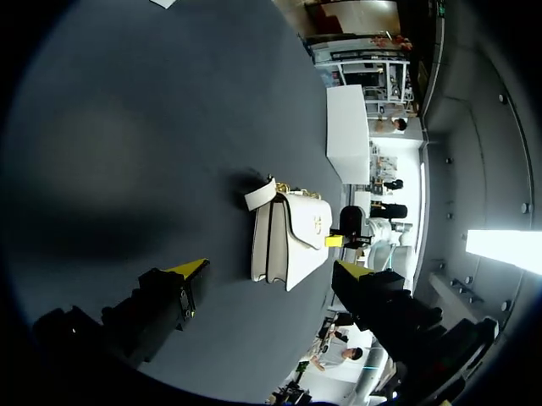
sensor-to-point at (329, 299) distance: 96.9 cm.
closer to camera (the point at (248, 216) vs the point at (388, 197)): The point at (248, 216).
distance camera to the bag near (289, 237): 22.1 cm.
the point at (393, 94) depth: 277.8 cm.
